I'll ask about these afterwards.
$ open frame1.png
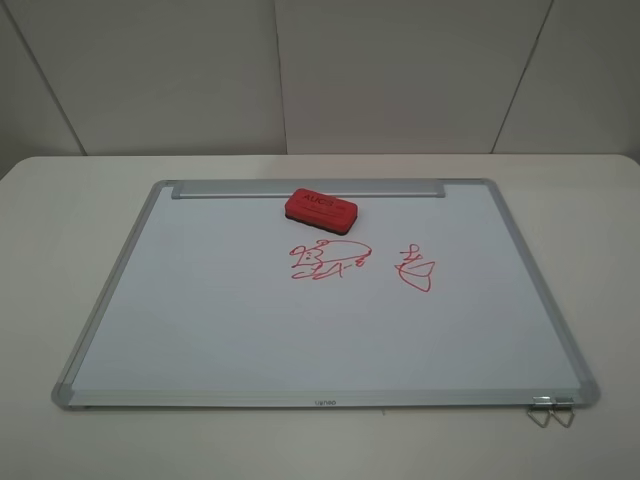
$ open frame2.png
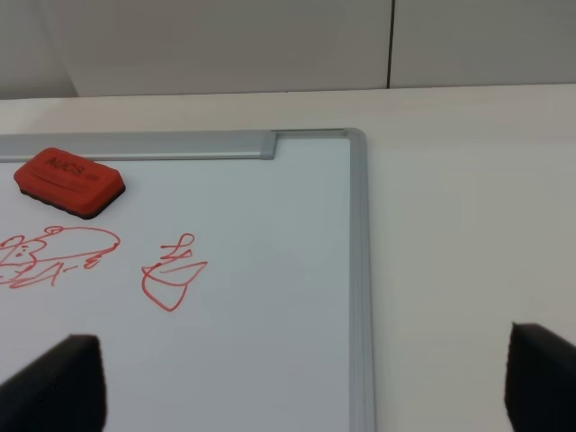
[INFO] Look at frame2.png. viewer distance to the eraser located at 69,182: 0.543 m
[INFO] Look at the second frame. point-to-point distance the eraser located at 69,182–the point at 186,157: 0.119 m
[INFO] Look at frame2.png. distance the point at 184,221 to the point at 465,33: 0.376 m
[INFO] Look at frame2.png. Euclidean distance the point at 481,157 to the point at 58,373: 0.521 m
